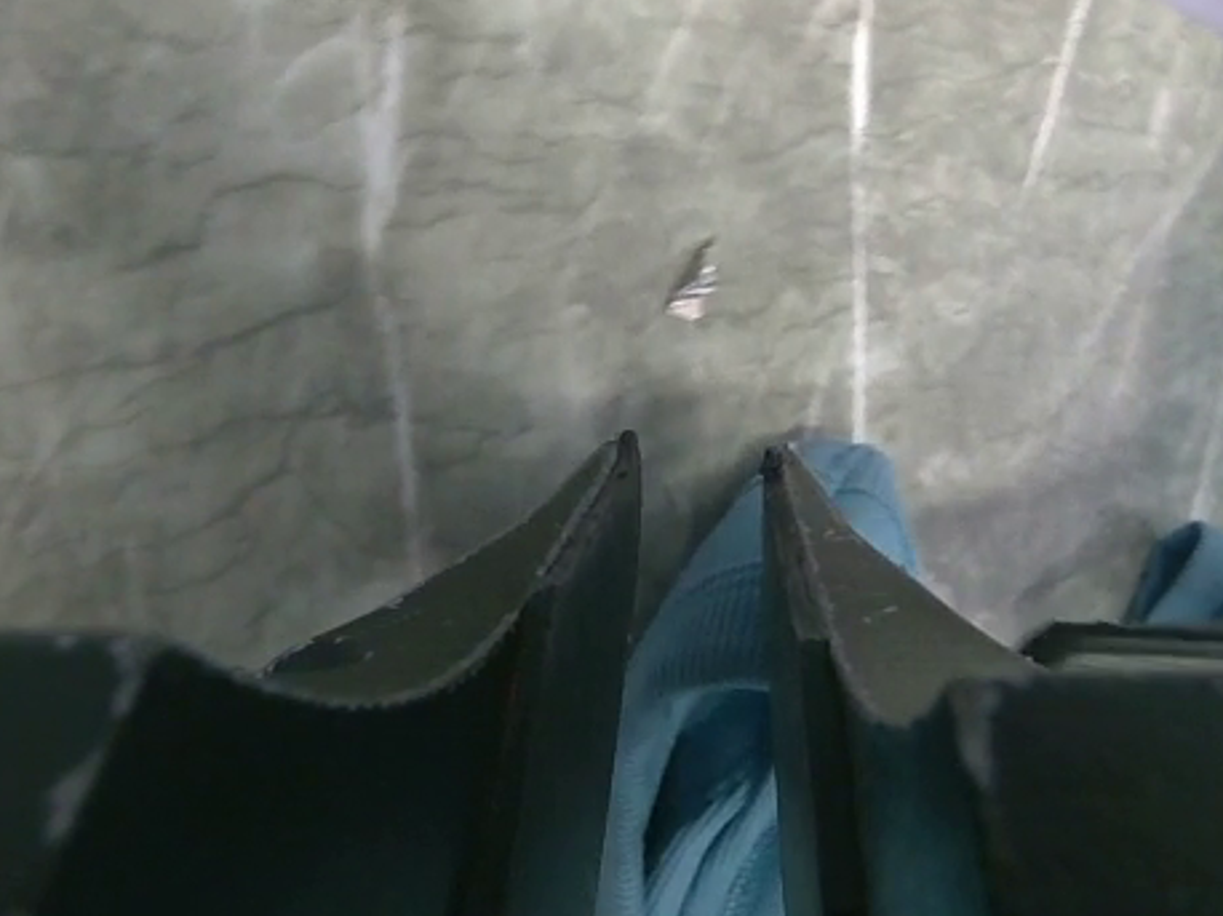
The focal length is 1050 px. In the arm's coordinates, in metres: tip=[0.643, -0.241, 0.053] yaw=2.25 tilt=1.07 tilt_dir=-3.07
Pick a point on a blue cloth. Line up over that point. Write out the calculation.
Blue cloth: at (687, 895)
Going straight down, the gripper lands at: (583, 443)
Offset right in the image: about 0.025 m
Offset up in the image: about -0.088 m
Image right, in the arm's axes = (cos(yaw), sin(yaw)) = (cos(2.25), sin(2.25)) = (-0.628, 0.778)
Image up, in the arm's axes = (-sin(yaw), cos(yaw)) = (-0.778, -0.628)
Move = offset right * image right + offset up * image up = 0.025 * (-0.628, 0.778) + (-0.088) * (-0.778, -0.628) = (0.053, 0.075) m
Target = tip + move = (0.643, -0.241) + (0.053, 0.075) = (0.696, -0.166) m
Length of the move = sqrt(0.053^2 + 0.075^2) = 0.092 m
Lined up already (within 0.02 m)? 0.092 >= 0.02, so no
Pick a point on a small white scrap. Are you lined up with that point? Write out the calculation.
Small white scrap: at (687, 297)
Going straight down, the gripper lands at: (583, 443)
Offset right in the image: about 0.021 m
Offset up in the image: about 0.023 m
Image right, in the arm's axes = (cos(yaw), sin(yaw)) = (cos(2.25), sin(2.25)) = (-0.628, 0.778)
Image up, in the arm's axes = (-sin(yaw), cos(yaw)) = (-0.778, -0.628)
Move = offset right * image right + offset up * image up = 0.021 * (-0.628, 0.778) + 0.023 * (-0.778, -0.628) = (-0.031, 0.002) m
Target = tip + move = (0.643, -0.241) + (-0.031, 0.002) = (0.612, -0.239) m
Length of the move = sqrt((-0.031)^2 + 0.002^2) = 0.031 m
Lined up (within 0.02 m)? 0.031 >= 0.02, so no
